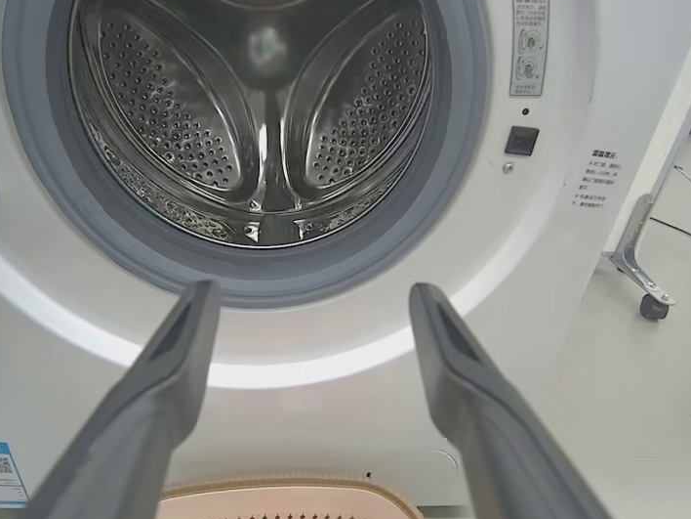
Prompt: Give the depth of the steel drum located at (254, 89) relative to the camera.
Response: 65.0 cm.

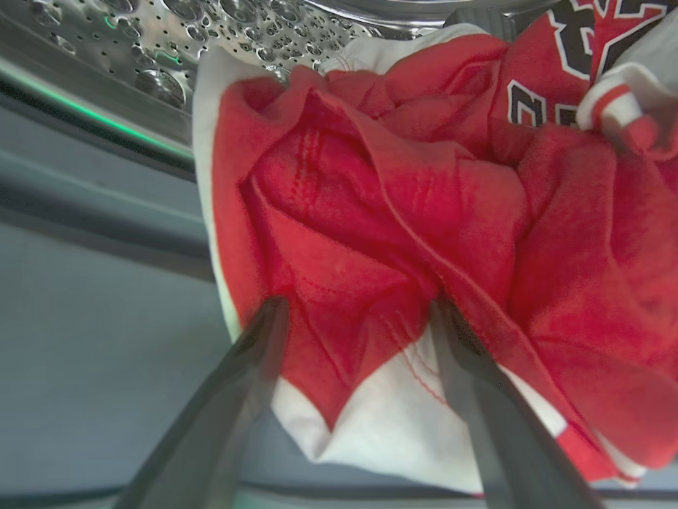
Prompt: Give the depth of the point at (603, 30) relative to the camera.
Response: 14.7 cm.

